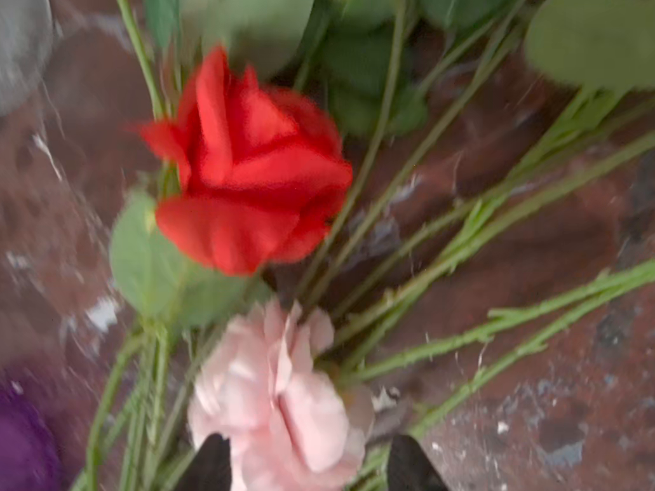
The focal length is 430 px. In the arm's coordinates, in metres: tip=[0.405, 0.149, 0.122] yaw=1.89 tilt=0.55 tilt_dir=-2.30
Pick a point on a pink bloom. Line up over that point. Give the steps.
Pink bloom: pixel (284, 419)
Where the gripper would land: (365, 330)
Offset right in the image: about -0.021 m
Offset up in the image: about -0.017 m
Image right, in the arm's axes = (cos(yaw), sin(yaw)) = (cos(1.89), sin(1.89)) = (-0.314, 0.949)
Image up, in the arm's axes = (-sin(yaw), cos(yaw)) = (-0.949, -0.314)
Move = offset right * image right + offset up * image up = -0.021 * (-0.314, 0.949) + (-0.017) * (-0.949, -0.314) = (0.023, -0.015) m
Target = tip + move = (0.405, 0.149) + (0.023, -0.015) = (0.428, 0.134) m
Distance to move = sqrt(0.023^2 + (-0.015)^2) = 0.027 m
Lined up before moving (within 0.02 m)? 0.027 >= 0.02, so no
